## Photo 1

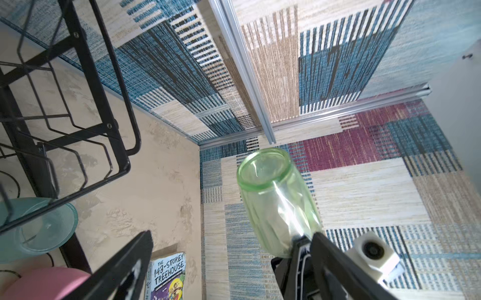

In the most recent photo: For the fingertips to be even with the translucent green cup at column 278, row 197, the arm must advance 6.7 centimetres.
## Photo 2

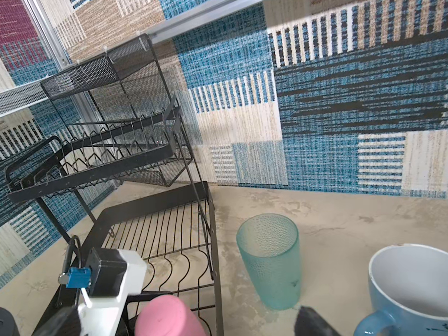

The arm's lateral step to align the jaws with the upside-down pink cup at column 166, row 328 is 2.3 centimetres left.
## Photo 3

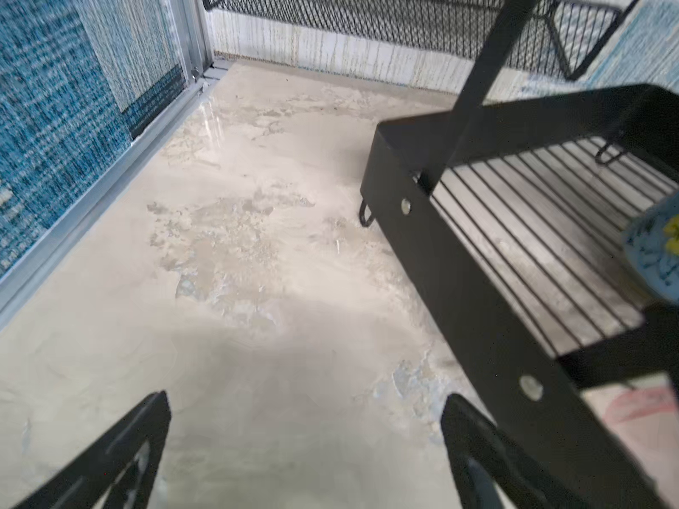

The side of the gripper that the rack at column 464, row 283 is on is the right.
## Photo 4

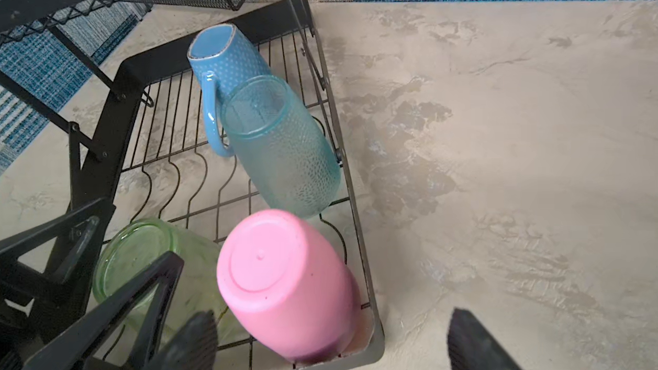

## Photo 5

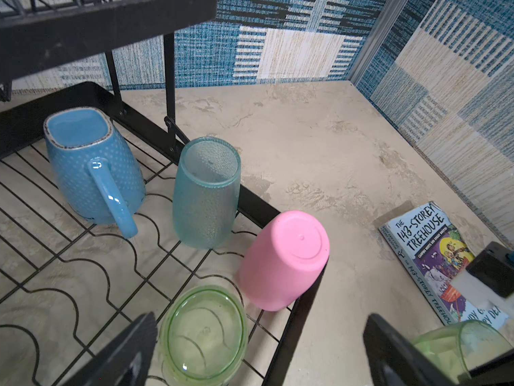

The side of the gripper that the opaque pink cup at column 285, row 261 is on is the right.
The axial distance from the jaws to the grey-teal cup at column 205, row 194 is 12.5 centimetres.
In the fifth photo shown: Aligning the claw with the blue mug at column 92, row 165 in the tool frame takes 15.2 centimetres left and 2.0 centimetres up.
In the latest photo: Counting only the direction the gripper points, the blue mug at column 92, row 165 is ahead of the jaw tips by 13.3 centimetres.
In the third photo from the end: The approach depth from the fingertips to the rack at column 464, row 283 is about 4.7 centimetres.
